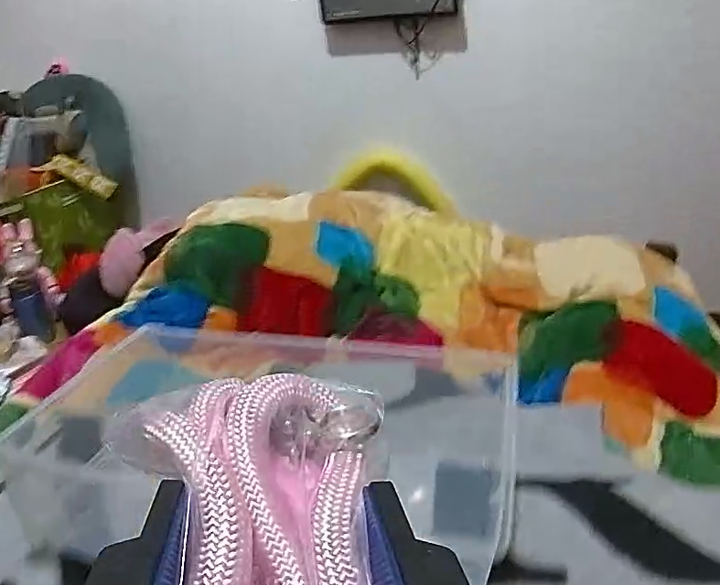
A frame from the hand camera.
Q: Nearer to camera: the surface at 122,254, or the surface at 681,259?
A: The surface at 122,254
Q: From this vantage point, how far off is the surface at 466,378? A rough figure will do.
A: 0.3 m
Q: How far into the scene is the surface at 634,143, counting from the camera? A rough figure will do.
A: 1.6 m
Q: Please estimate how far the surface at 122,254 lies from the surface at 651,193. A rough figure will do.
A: 1.5 m
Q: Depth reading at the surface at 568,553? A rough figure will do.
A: 0.3 m
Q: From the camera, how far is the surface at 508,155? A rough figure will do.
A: 1.7 m
